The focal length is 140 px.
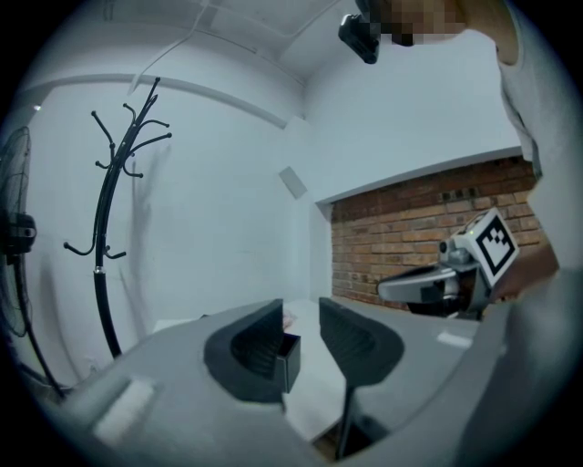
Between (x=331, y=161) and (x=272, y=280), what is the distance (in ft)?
2.758

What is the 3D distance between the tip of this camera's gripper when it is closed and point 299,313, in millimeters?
622

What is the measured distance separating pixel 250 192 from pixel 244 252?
0.356 meters

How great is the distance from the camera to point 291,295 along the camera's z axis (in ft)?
2.944

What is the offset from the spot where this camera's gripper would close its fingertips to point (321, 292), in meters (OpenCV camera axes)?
(0.165, 0.355, 0.761)

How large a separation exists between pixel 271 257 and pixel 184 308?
0.550 m

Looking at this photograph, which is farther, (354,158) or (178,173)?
(354,158)

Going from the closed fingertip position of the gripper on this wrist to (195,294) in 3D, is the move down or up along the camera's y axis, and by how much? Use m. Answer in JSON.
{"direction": "down", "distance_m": 0.253}

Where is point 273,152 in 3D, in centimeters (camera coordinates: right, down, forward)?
(-15.8, -58.0, 92.5)

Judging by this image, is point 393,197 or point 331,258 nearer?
point 393,197

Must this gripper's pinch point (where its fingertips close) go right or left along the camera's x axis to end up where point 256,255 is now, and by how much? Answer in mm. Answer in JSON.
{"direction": "left", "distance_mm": 236}

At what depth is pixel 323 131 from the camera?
0.875 metres

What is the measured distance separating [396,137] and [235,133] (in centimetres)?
93.4

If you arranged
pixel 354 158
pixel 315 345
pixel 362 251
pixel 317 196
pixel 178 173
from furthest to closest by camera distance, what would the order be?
1. pixel 317 196
2. pixel 362 251
3. pixel 354 158
4. pixel 178 173
5. pixel 315 345

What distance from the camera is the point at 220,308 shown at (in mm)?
618

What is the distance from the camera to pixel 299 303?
0.748 metres

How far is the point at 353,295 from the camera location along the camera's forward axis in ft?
2.519

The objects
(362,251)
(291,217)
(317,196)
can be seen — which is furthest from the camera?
(291,217)

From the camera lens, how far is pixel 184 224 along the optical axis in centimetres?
56.0

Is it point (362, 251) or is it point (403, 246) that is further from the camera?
point (362, 251)

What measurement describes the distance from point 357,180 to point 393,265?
487mm

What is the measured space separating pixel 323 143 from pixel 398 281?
3.273 feet

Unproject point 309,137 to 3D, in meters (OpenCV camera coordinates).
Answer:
(0.109, -0.741, 0.954)

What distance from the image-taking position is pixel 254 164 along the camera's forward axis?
82.4cm

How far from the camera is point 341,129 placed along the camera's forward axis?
2.481ft

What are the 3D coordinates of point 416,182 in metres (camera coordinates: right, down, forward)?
(0.611, -0.245, 0.538)

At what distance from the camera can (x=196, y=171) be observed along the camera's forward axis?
603 mm
